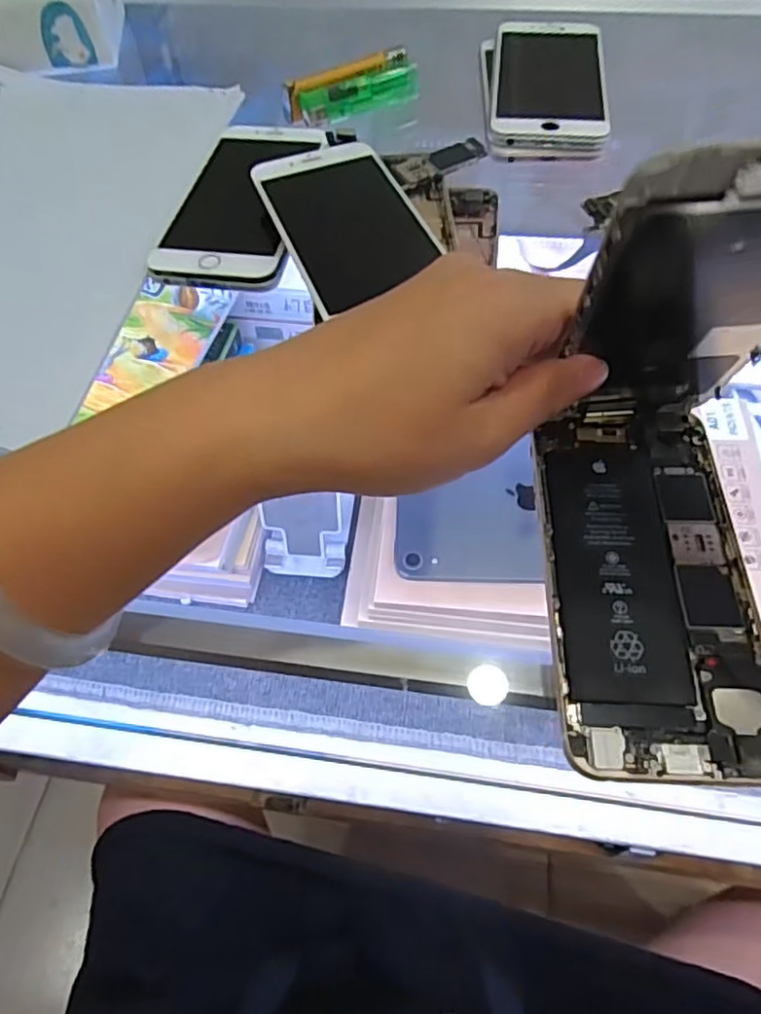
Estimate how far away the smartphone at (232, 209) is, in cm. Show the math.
Edge pixels: (264, 127), (208, 288)
Physical size across the view ≈ 9.1 cm
Size in the image = √((264 − 208)² + (288 − 127)²) = 170 px
Focal length ≈ 640 px
Distance from the camera = focal length × physical size ÷ size in the image = 640 × 9.1 ÷ 170 = 34.3 cm
